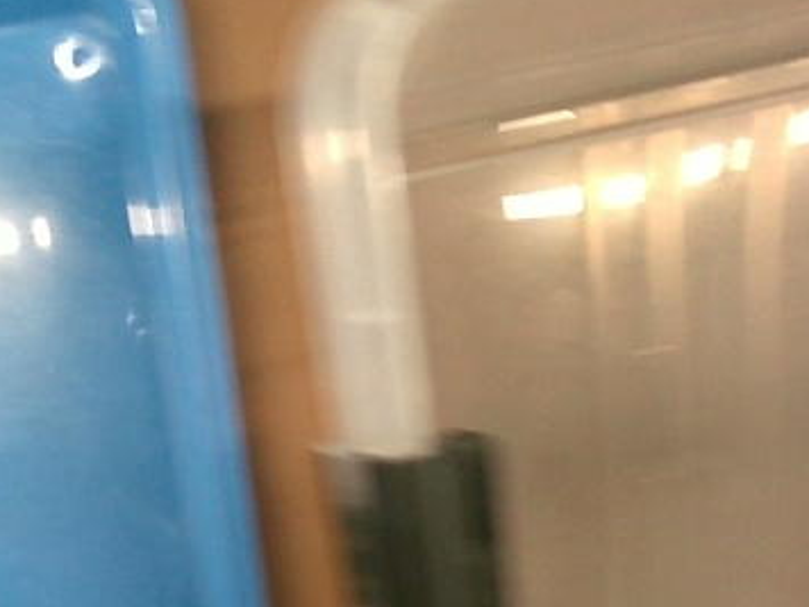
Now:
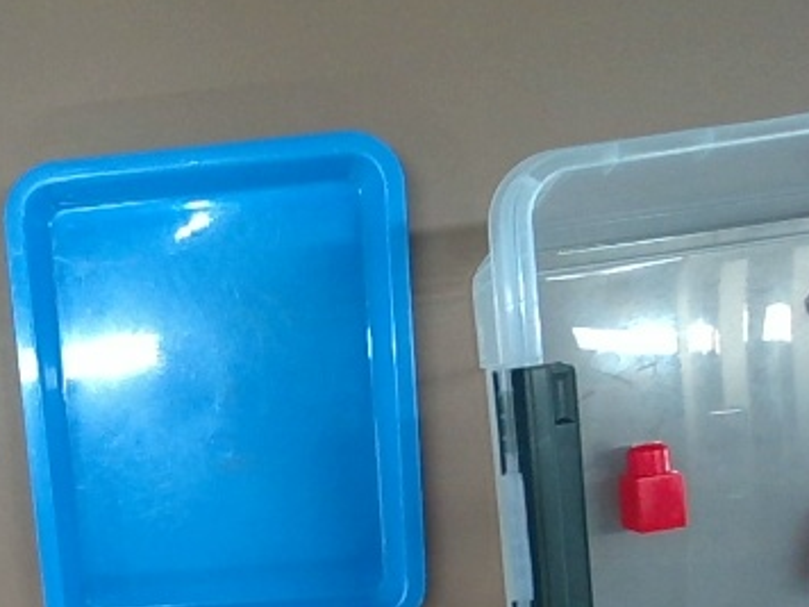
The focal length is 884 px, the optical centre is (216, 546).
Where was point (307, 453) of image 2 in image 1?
[74, 502]
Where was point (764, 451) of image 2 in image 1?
out of view
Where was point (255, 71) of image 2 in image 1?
out of view
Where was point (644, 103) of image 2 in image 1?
out of view
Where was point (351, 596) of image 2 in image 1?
out of view
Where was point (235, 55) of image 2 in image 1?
out of view
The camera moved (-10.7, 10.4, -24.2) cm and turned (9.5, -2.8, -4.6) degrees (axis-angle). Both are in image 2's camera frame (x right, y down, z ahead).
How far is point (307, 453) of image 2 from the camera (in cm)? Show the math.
In image 1: (74, 502)
Lens distortion: small
With the camera's turn undone = (74, 502) rotated by (-9.5, 2.8, 4.6) degrees = (116, 639)
Shift in x = 116 − 307 = -191 px
Pixels from centre = 116 − 216 = -100 px
Depth = (focal length × move right − pixels from centre × move ahead) / shift = (884 × (-10.7) − (-100) × (-24.2)) / (-191) = (-9458.8 − 2420) / (-191) = -11878.8 / (-191) = 62.2 cm
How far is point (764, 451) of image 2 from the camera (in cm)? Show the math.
In image 1: out of view, so can't triangulate
Depth ≈ 59.9 cm
